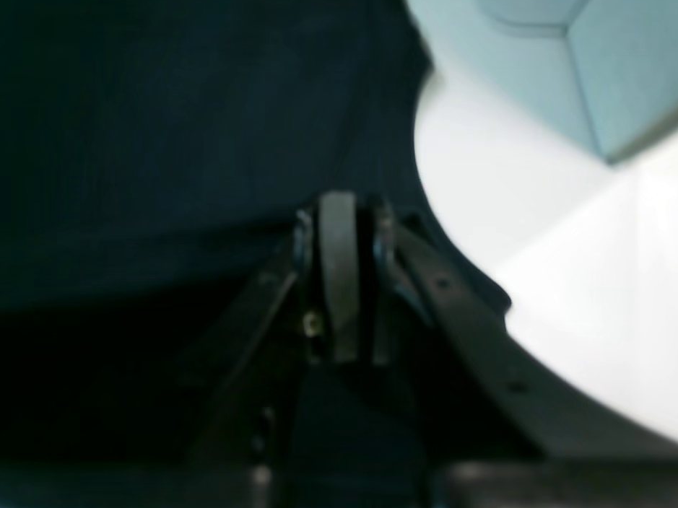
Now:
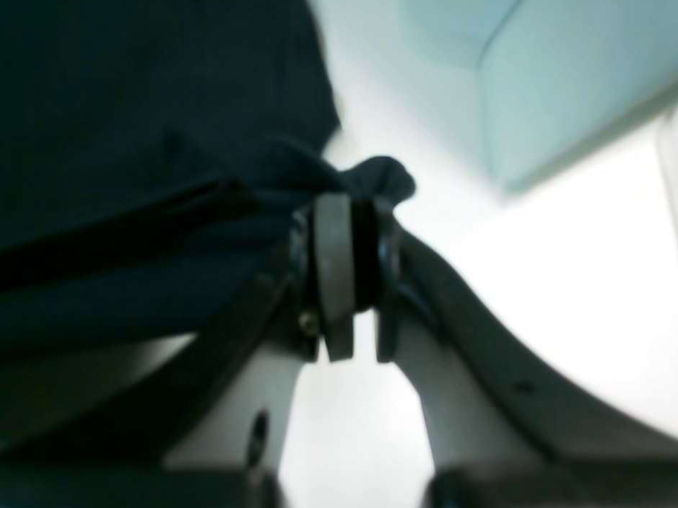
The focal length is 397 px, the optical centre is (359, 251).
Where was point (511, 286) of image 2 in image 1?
[626, 258]
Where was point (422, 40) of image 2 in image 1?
[500, 24]
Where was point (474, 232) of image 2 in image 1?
[579, 206]
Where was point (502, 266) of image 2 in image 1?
[614, 239]
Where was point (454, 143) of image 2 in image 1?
[546, 119]
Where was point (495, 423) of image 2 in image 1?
on the gripper
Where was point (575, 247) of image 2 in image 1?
out of view
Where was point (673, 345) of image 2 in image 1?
out of view
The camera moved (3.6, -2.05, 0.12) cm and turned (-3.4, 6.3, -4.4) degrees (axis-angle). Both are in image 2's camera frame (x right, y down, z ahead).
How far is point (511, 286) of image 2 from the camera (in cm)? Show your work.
Same point in image 1: (626, 258)
Lens distortion: small
Without the rotation = (626, 258) rotated by (3.4, -6.3, 4.4) degrees = (566, 252)
Shift in x = 566 − 511 = 55 px
Pixels from centre = 566 − 359 = 207 px
Depth = (focal length × move right − pixels from centre × move ahead) / shift = (397 × 3.6 − 207 × 0.12) / 55 = (1429.2 − 24.84) / 55 = 1404.36 / 55 = 25.5 cm
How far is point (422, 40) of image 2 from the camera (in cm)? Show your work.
Same point in image 1: (500, 24)
Lens distortion: small
Without the rotation = (500, 24) rotated by (3.4, -6.3, 4.4) degrees = (474, 10)
Shift in x = 474 − 422 = 52 px
Pixels from centre = 474 − 359 = 115 px
Depth = (focal length × move right − pixels from centre × move ahead) / shift = (397 × 3.6 − 115 × 0.12) / 52 = (1429.2 − 13.8) / 52 = 1415.4 / 52 = 27.2 cm
